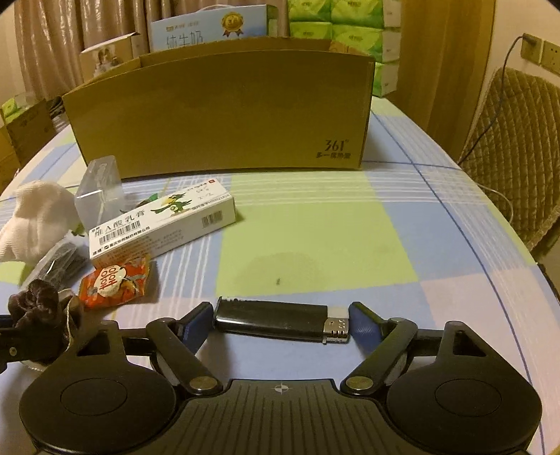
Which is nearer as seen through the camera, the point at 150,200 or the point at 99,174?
the point at 99,174

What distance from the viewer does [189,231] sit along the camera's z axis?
0.201m

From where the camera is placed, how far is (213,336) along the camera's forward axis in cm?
13.8

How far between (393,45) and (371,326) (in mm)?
587

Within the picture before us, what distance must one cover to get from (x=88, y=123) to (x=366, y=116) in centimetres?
29.6

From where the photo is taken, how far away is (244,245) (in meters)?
0.203

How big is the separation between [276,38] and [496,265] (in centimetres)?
41.5

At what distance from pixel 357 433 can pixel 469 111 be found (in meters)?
1.003

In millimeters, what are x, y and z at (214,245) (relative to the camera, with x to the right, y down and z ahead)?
(-51, 14, 203)

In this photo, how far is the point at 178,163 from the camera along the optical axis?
0.886ft

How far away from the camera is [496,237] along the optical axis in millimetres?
205

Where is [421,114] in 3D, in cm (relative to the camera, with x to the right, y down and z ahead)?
(43.7, -35.8, 69.0)

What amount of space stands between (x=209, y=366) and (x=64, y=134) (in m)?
0.644

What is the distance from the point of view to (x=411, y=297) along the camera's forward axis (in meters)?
0.165

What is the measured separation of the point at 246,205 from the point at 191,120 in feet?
0.332

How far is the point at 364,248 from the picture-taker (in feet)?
0.654

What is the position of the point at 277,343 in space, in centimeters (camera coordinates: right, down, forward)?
(-0.2, 6.3, 13.6)

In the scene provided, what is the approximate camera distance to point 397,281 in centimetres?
17.5

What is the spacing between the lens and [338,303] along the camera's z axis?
6.47 inches

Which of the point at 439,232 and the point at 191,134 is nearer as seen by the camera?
the point at 439,232

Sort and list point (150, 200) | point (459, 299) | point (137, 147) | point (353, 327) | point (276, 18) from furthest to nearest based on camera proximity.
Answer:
point (276, 18) > point (137, 147) > point (150, 200) > point (459, 299) > point (353, 327)

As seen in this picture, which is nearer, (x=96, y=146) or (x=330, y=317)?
(x=330, y=317)

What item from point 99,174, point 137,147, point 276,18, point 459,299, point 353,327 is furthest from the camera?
point 276,18
